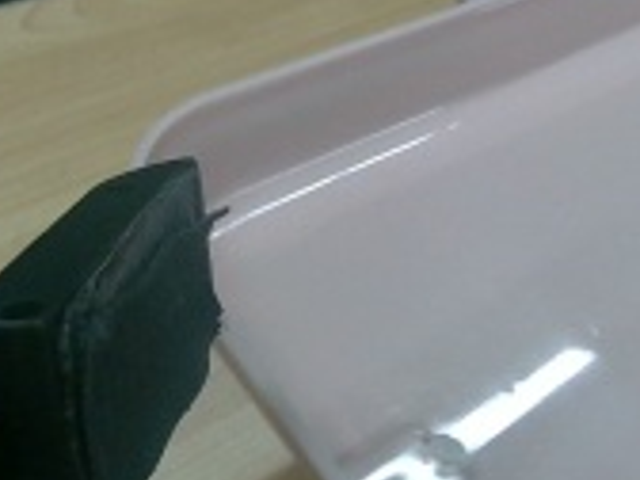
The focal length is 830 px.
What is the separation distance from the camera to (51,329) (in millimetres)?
73

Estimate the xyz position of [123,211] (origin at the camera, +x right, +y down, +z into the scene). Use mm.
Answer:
(-20, -3, 91)

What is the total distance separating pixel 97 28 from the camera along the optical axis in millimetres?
330

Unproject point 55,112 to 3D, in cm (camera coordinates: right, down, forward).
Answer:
(-9.0, -4.4, 30.3)

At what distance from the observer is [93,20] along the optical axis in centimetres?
33.3

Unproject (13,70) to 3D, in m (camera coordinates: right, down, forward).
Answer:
(-0.107, -0.060, 0.313)

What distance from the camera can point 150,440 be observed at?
0.089m

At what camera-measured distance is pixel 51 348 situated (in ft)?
0.241

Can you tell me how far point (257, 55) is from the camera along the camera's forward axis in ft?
1.083

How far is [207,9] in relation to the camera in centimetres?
34.4

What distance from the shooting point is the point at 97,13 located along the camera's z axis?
0.336 m

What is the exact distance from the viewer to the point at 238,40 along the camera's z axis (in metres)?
0.334
